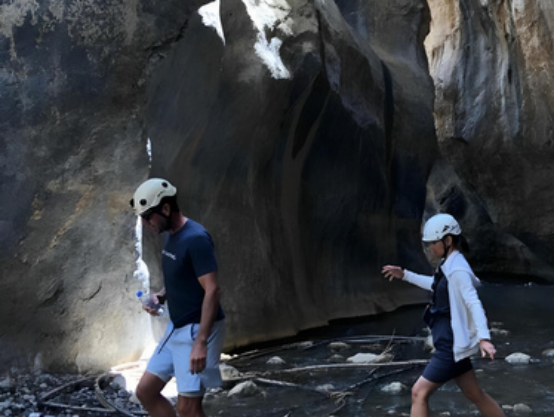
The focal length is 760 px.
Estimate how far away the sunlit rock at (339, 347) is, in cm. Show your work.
Endpoints: (327, 346), (350, 346)
True size ≈ 31.0 cm
Apparent size = 350 − 327 = 23 px
Distance from the camera = focal length × true size ÷ apparent size = 760 × 31.0 ÷ 23 = 1024.3 cm
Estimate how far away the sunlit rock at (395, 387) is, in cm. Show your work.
Endpoints: (380, 390), (407, 388)
True size ≈ 26.9 cm
Apparent size = √((407 − 380)² + (390 − 388)²) = 27 px
Distance from the camera = focal length × true size ÷ apparent size = 760 × 26.9 ÷ 27 = 757.2 cm
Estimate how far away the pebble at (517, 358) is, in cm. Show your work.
Endpoints: (504, 358), (531, 358)
True size ≈ 31.1 cm
Apparent size = 531 − 504 = 27 px
Distance from the camera = focal length × true size ÷ apparent size = 760 × 31.1 ÷ 27 = 875.4 cm
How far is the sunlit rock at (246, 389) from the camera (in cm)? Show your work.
Endpoints: (227, 395), (259, 387)
True size ≈ 31.5 cm
Apparent size = √((259 − 227)² + (395 − 387)²) = 33 px
Distance from the camera = focal length × true size ÷ apparent size = 760 × 31.5 ÷ 33 = 725.5 cm
